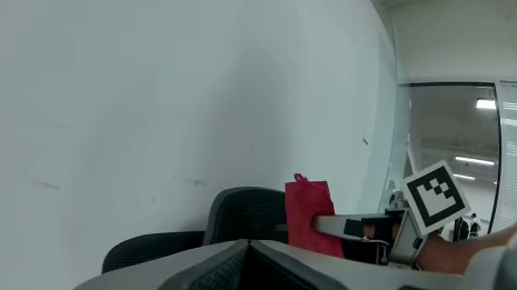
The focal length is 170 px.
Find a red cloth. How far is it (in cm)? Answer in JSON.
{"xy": [308, 199], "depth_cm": 24.2}
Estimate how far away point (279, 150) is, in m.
0.441
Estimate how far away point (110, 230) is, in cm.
24.7
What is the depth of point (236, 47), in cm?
34.0
